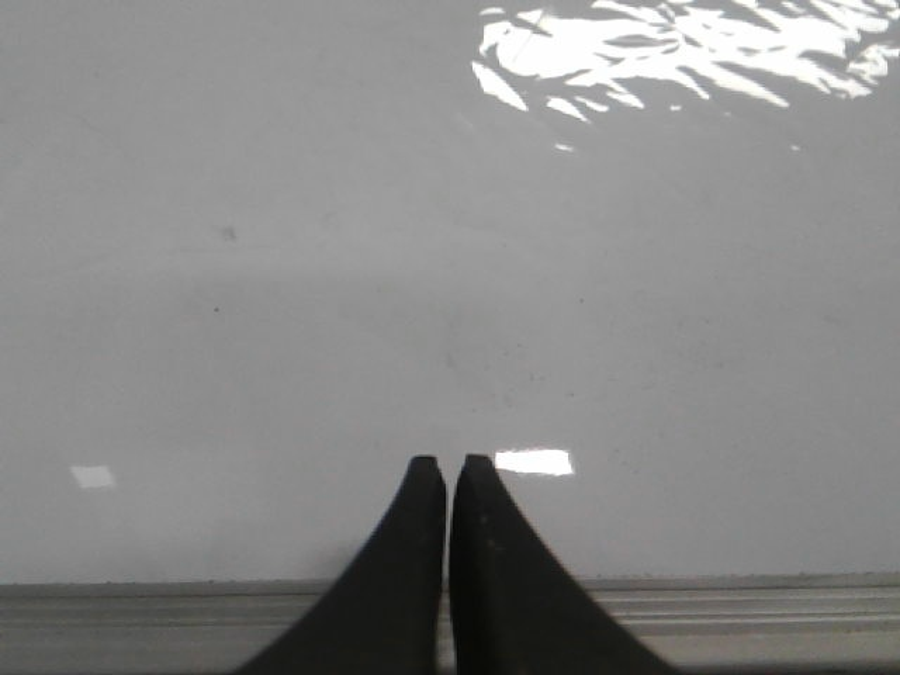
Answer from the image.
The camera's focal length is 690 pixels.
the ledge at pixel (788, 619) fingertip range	0.08 m
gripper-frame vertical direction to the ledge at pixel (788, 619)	down
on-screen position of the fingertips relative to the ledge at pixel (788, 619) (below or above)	above
